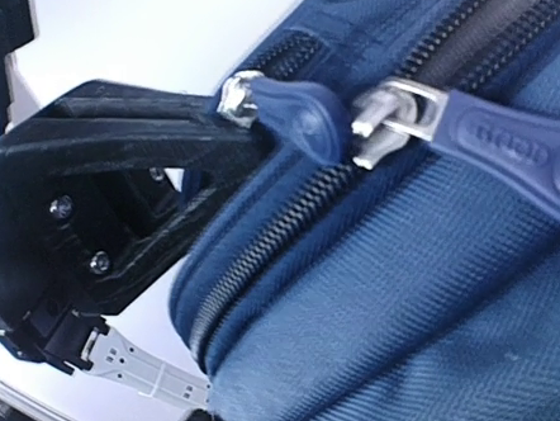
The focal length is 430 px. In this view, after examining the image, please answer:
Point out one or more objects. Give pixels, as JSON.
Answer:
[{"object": "zip pulls", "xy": [518, 156]}]

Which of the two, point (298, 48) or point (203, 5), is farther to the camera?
point (203, 5)

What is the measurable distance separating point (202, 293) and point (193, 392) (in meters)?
0.463

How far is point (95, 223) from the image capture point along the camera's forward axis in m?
0.126

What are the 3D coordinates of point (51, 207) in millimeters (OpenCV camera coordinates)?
(-68, -1, 115)

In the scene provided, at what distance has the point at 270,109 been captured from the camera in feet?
0.276

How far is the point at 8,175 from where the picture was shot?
4.13 inches

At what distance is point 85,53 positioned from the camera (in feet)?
2.525

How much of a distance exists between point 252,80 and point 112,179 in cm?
6.6

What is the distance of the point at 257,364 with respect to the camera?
0.075 meters

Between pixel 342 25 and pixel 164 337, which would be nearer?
pixel 342 25

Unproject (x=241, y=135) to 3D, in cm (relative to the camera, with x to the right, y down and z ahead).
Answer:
(-0.9, -1.8, 10.0)

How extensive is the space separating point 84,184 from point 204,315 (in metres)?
0.064

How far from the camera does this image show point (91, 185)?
0.124 metres

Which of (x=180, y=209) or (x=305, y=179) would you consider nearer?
(x=305, y=179)

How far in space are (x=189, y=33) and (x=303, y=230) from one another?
84.0 cm

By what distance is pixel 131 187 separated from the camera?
13.7 cm

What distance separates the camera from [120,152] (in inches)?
4.07
